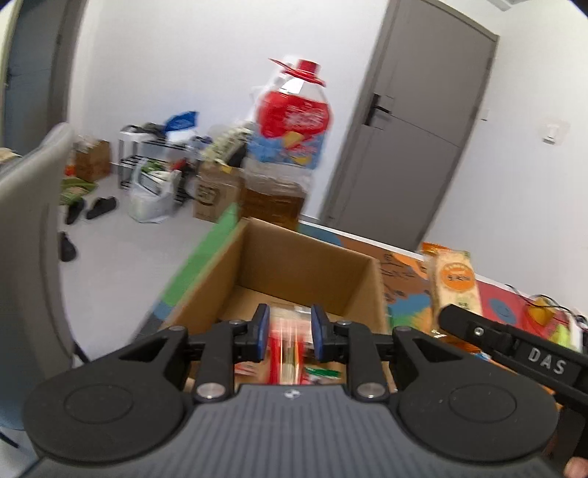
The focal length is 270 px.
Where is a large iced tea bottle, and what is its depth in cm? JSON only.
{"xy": [293, 118], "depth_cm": 34.3}
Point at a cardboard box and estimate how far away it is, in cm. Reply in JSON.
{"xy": [92, 165], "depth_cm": 174.8}
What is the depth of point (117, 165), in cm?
196.3
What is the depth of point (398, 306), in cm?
39.7
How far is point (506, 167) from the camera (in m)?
1.131
